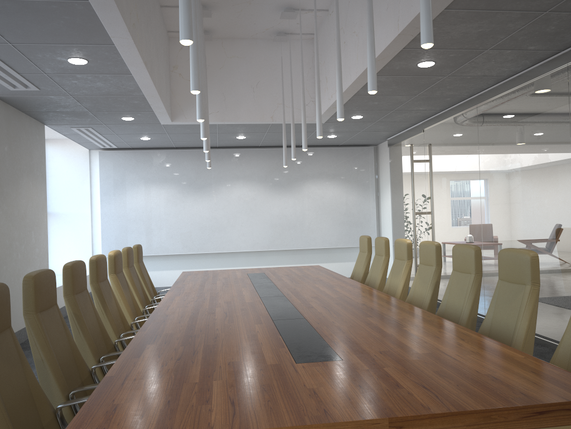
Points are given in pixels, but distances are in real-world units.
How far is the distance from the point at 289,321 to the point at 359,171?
29.0ft

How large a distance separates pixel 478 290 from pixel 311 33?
603 centimetres

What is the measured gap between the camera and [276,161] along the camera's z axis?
12030 mm

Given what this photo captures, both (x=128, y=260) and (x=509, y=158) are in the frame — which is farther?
(x=509, y=158)

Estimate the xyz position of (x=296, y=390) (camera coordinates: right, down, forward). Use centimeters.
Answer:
(5, 81, 229)

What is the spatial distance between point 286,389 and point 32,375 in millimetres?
1488

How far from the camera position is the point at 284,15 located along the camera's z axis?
25.4ft

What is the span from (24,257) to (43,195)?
1340mm

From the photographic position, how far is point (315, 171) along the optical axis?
1215 centimetres

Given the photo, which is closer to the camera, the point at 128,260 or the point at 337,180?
the point at 128,260

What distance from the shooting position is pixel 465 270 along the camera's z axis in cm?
452

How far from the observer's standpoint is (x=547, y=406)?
2.03 meters

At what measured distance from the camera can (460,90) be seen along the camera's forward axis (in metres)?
7.26

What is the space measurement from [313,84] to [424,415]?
7841 mm

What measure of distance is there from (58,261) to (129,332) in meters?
7.80

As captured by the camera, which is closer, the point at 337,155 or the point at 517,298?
the point at 517,298

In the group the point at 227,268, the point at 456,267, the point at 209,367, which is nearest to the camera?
the point at 209,367

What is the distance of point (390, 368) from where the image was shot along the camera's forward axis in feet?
8.44

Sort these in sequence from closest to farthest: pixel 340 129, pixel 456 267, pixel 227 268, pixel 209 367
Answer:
pixel 209 367, pixel 456 267, pixel 340 129, pixel 227 268

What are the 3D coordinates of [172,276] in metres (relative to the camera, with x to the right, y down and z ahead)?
(-2.72, 1.49, 11.85)

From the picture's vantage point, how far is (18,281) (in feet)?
24.0

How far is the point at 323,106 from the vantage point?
27.6 feet

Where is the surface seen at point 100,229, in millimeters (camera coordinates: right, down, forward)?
(-4367, 348, 11648)
